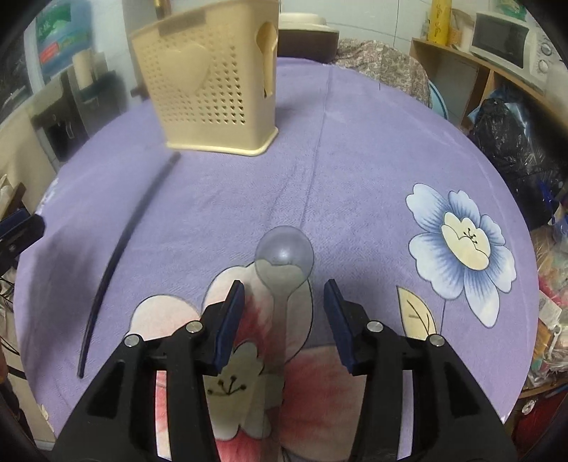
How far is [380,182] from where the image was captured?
183 mm

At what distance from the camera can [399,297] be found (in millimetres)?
121

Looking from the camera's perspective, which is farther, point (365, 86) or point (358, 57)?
point (358, 57)

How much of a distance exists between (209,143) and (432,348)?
0.245 meters

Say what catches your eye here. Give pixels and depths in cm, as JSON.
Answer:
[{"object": "table", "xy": [355, 142], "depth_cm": 22.2}, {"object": "spoon", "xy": [284, 256], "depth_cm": 14.2}, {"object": "chopstick", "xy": [117, 256], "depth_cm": 13.8}, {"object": "utensil holder", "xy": [209, 89], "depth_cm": 15.6}]

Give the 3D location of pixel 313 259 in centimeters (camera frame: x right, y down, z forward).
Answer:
(1.9, 1.9, 14.0)

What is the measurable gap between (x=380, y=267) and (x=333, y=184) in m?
0.082

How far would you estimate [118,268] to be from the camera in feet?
0.440

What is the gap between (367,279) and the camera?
13.0 centimetres

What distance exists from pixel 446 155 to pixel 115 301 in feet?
1.257

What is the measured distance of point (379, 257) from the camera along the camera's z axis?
139 mm

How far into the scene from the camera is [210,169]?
7.79 inches

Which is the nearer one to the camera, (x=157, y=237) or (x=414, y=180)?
(x=157, y=237)

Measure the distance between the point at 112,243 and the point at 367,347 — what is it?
201 millimetres

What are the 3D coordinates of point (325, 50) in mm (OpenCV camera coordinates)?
(132, -576, 514)

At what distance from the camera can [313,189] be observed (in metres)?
0.178

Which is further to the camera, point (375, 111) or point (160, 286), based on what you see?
point (375, 111)

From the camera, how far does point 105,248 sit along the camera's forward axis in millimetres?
145
